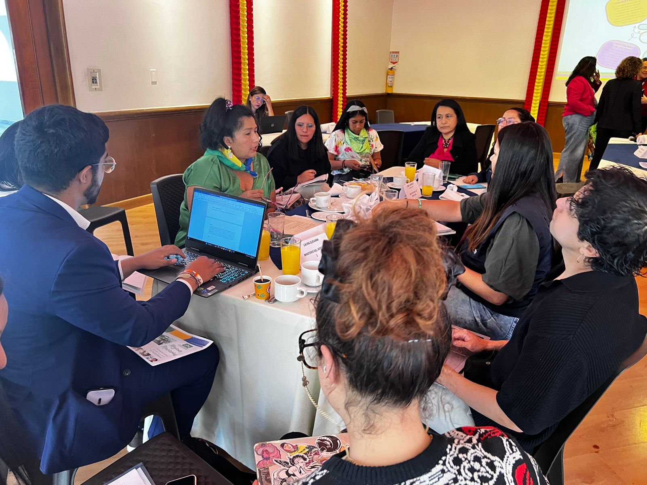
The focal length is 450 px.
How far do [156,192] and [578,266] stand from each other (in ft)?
6.15

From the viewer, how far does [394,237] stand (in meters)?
0.66

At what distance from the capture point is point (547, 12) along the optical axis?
7246 mm

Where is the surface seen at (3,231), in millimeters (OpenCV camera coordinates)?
(-810, -27, 1141)

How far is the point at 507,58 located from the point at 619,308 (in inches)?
316

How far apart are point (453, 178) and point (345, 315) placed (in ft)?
9.04

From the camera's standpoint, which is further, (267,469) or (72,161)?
(72,161)

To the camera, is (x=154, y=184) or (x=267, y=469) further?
(x=154, y=184)

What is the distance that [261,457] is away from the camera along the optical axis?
1.11 metres

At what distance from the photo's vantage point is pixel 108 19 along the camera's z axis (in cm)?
418

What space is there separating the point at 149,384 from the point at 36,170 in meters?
0.70

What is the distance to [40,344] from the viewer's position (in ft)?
3.79

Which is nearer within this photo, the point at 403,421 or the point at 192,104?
the point at 403,421

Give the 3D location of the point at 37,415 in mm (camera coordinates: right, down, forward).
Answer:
(-754, 457, 1191)

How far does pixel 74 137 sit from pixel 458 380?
1.25m

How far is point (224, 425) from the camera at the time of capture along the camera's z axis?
172 centimetres

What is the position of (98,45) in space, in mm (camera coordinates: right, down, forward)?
(-2069, -1816, 4148)

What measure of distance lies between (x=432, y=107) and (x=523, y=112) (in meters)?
5.87

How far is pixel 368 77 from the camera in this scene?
8.69 metres

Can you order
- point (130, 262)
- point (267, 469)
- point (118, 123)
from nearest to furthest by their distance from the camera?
point (267, 469), point (130, 262), point (118, 123)

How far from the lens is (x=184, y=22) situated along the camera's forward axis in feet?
16.2

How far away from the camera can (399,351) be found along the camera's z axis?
2.22ft

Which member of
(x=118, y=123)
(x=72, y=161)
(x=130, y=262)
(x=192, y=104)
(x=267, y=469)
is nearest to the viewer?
(x=267, y=469)
